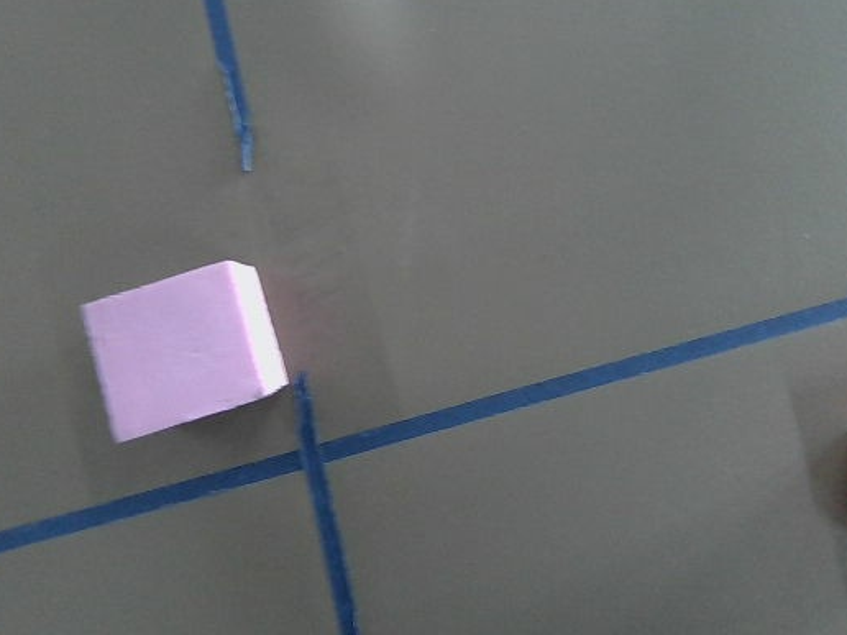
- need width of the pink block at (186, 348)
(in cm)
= 7.8
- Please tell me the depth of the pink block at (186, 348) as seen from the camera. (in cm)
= 31.7
